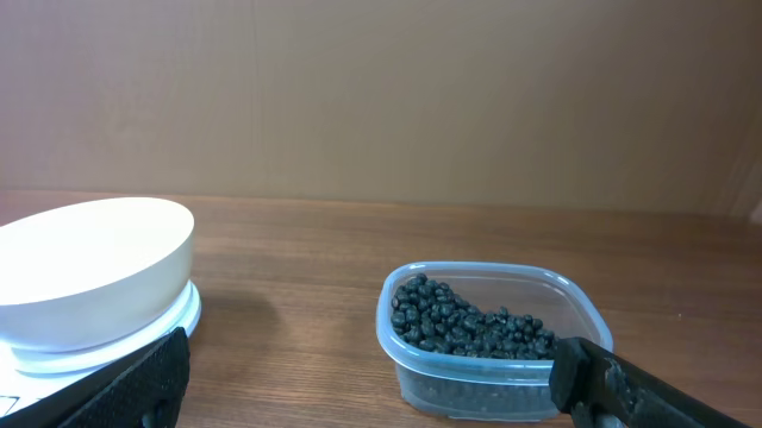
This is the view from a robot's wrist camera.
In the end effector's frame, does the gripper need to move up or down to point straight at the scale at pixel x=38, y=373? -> Down.
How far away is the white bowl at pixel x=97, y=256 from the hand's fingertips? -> ~15.5 in.
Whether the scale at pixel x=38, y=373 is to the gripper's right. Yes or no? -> No.
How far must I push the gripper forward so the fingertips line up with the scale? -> ~5.2 in.
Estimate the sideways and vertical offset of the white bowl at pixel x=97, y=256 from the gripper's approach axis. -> Left by 10.9 in; down by 4.9 in.
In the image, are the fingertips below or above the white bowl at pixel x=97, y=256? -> Below.
